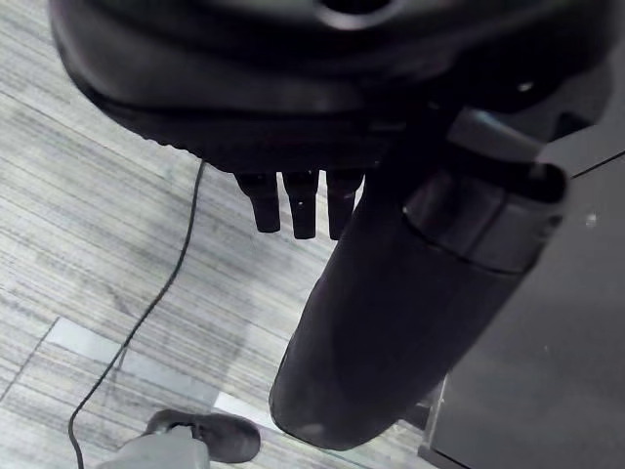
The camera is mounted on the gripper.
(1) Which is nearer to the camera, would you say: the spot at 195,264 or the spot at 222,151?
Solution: spot at 222,151
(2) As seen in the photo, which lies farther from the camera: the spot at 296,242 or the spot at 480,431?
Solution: spot at 296,242
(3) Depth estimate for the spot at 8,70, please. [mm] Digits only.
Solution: 572
